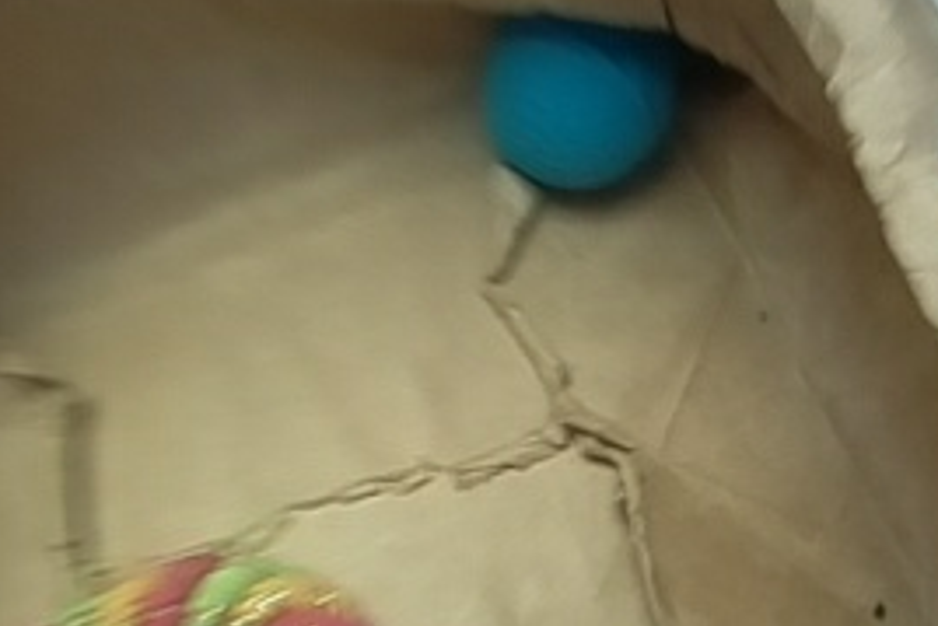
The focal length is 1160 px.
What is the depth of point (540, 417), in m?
0.241
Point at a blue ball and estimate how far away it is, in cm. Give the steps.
Pixel: (579, 103)
Edges: (482, 93), (675, 125)
Size in the image = sqrt((675 - 482)^2 + (125 - 93)^2) = 196 px
Real size: about 4.0 cm
Distance from the camera = focal length * real size / size in the image = 1160 * 4.0 / 196 = 23.7 cm
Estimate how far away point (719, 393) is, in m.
0.242
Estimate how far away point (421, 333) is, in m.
0.248
